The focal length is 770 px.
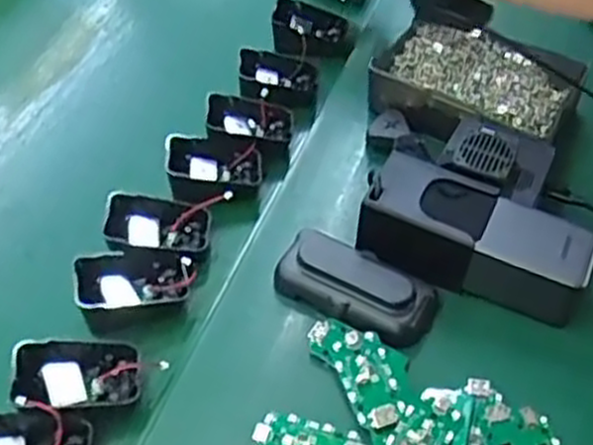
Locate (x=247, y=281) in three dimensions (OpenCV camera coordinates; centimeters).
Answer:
(-3.3, 4.1, 54.2)

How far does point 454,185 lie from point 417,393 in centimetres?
14.4

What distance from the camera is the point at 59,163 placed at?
656 millimetres

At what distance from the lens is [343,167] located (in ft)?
2.024

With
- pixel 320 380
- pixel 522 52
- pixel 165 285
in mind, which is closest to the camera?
pixel 320 380

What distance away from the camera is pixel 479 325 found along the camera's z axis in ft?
1.696

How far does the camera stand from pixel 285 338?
1.652 feet

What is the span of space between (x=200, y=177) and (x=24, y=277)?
0.163 meters

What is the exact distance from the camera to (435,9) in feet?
2.050

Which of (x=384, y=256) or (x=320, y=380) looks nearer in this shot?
(x=320, y=380)

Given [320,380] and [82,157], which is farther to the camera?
[82,157]

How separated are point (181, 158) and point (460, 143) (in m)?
0.206

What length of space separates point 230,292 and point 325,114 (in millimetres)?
193

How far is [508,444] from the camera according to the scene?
1.460ft

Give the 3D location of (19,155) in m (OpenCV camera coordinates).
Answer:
(-0.217, -0.054, 0.647)

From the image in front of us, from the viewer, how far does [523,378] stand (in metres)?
0.481

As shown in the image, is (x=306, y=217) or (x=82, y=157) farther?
(x=82, y=157)

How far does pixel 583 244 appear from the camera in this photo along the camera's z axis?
0.493 m

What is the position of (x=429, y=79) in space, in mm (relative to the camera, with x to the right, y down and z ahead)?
(111, -119, 632)

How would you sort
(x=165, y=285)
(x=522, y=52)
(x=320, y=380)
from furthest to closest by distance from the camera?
(x=522, y=52)
(x=165, y=285)
(x=320, y=380)

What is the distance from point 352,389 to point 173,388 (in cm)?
11.0

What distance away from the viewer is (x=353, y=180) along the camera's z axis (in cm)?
60.4

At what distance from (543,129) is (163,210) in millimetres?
300
